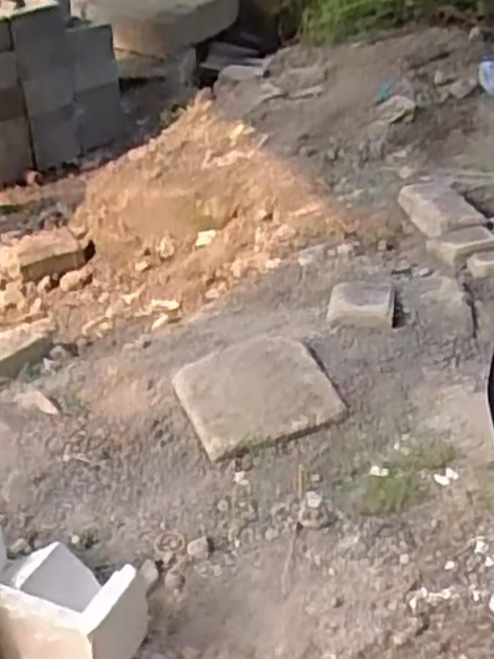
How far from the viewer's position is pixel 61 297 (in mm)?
1946

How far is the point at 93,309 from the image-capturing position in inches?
73.75

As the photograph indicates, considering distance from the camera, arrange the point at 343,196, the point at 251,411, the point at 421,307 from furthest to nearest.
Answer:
1. the point at 343,196
2. the point at 421,307
3. the point at 251,411

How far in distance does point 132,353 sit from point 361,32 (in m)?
1.63

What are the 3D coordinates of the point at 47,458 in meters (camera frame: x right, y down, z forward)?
(-0.273, 0.177, 1.114)

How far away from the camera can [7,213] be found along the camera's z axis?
2.42 m

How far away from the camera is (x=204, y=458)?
106.6cm

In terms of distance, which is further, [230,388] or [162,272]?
[162,272]

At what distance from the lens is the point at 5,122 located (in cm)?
253.0

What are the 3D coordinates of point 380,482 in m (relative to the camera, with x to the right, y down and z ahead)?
(0.169, 0.193, 1.020)

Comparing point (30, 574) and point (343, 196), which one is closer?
point (30, 574)

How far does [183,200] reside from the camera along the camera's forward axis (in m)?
1.90

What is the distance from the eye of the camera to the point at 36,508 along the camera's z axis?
1.01 meters

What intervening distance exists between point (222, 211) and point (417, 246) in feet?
1.56

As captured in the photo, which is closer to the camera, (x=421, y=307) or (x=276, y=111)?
(x=421, y=307)

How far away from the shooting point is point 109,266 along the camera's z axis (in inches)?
79.74

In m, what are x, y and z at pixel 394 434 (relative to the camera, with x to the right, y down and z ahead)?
(0.198, 0.141, 1.085)

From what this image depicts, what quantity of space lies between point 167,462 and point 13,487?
7.83 inches

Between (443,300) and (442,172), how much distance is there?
0.65 metres

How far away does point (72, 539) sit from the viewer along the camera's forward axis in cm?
97.4

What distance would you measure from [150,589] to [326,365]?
445 mm

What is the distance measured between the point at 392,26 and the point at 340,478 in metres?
1.94

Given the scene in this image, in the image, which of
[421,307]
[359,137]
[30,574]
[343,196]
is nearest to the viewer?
[30,574]
